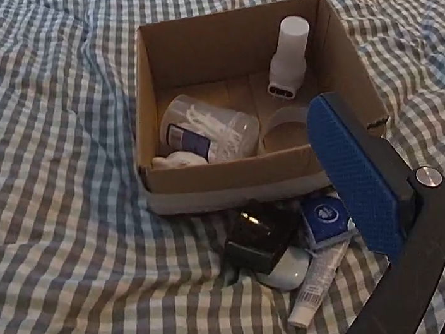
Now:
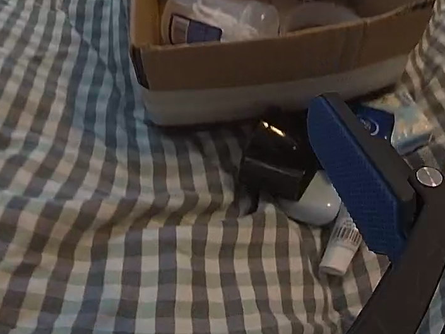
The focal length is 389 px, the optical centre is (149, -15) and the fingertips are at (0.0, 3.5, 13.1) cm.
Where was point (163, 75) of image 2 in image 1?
[163, 184]
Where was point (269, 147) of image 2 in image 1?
[248, 233]
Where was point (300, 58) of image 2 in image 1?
[273, 169]
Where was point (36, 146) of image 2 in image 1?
[64, 238]
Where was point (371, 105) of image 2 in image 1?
[332, 195]
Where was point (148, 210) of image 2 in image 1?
[153, 284]
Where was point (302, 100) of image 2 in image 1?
[275, 194]
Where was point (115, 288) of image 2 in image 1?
out of view
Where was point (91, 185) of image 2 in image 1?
[109, 267]
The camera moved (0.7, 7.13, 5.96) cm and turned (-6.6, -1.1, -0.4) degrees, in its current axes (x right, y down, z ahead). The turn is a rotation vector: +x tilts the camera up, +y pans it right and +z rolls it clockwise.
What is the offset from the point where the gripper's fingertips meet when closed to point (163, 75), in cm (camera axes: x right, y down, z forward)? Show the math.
Match in image 1: (163, 184)
Lens distortion: too large to triangulate
Depth ≈ 24.5 cm
Right of the camera = (x − centre x) × depth ÷ focal length = (163 − 149) × 24.5 ÷ 389 = 0.9 cm
Down from the camera = (y − centre y) × depth ÷ focal length = (75 − (-15)) × 24.5 ÷ 389 = 5.7 cm
From the fingertips = (right, down, depth) − fingertips = (0.9, 5.7, 24.5) − (0.0, 3.5, 13.1) = (0.9, 2.2, 11.4) cm
Is that point where the fingertips would close? no
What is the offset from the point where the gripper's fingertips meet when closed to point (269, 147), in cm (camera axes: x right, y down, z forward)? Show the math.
Match in image 1: (248, 233)
Lens distortion: too large to triangulate
Depth ≈ 23.6 cm
Right of the camera ≈ 8.0 cm
Down from the camera ≈ 10.8 cm
From the fingertips = (right, down, depth) − fingertips = (8.0, 10.8, 23.6) − (0.0, 3.5, 13.1) = (8.0, 7.3, 10.5) cm
Is that point where the fingertips would close? no
